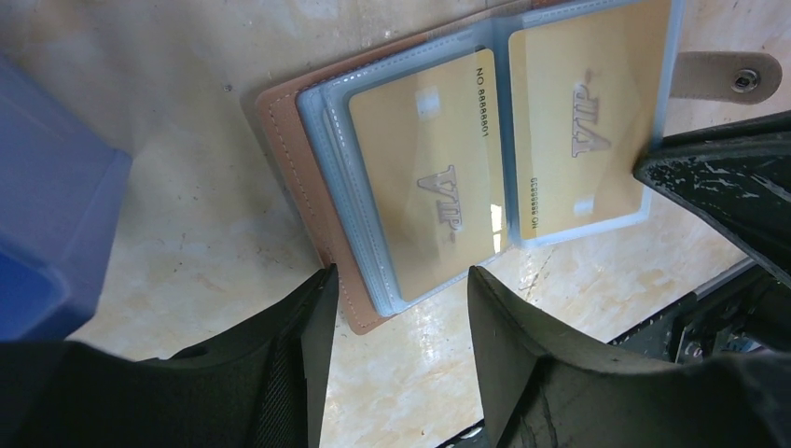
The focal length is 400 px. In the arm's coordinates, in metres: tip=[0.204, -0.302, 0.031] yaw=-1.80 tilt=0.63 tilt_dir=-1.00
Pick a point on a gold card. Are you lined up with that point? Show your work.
Gold card: pixel (423, 117)
Where the gripper would land if it went straight down: (393, 266)
Error right in the image ≈ 0.010 m
Error up in the image ≈ 0.057 m
Image right, in the arm's axes = (cos(yaw), sin(yaw)) = (cos(-1.80), sin(-1.80)) = (-0.227, -0.974)
Image up, in the arm's axes = (-sin(yaw), cos(yaw)) = (0.974, -0.227)
Move = error right × image right + error up × image up = 0.010 × (-0.227, -0.974) + 0.057 × (0.974, -0.227) = (0.053, -0.023) m
Target = tip + move = (0.204, -0.302) + (0.053, -0.023) = (0.257, -0.325) m
Distance to move = √(0.053² + (-0.023)²) = 0.058 m
Lined up (within 0.02 m)? 0.058 ≥ 0.02, so no
